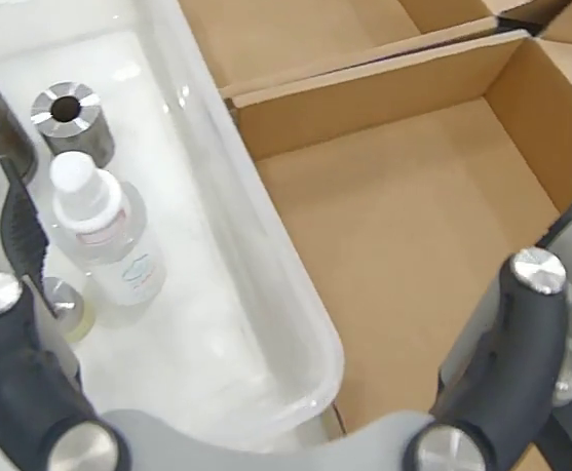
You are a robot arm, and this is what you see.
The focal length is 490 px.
[INFO] farther object (pixel (339, 86) | pixel (292, 179)): pixel (292, 179)
[INFO] farther object (pixel (351, 425) | pixel (126, 79)): pixel (126, 79)
[INFO] farther object (pixel (279, 264) | pixel (433, 139)): pixel (433, 139)
[INFO] pixel (468, 106) depth value: 14 inches
